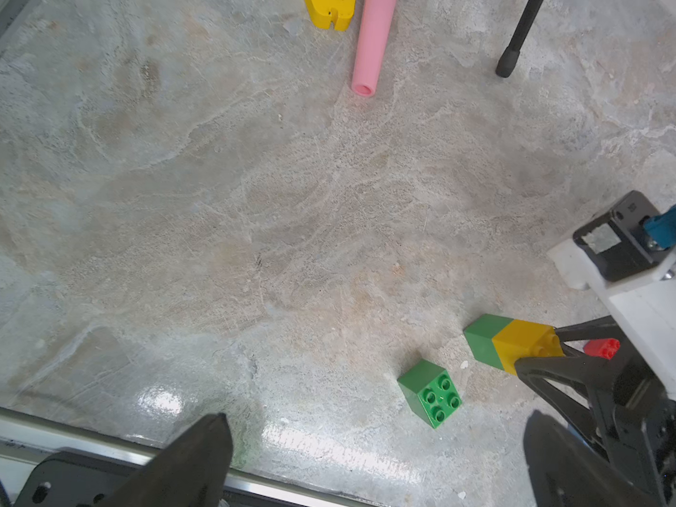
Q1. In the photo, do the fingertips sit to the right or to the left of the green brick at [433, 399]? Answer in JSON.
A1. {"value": "left"}

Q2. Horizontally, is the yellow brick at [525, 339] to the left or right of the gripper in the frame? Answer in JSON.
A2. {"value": "right"}

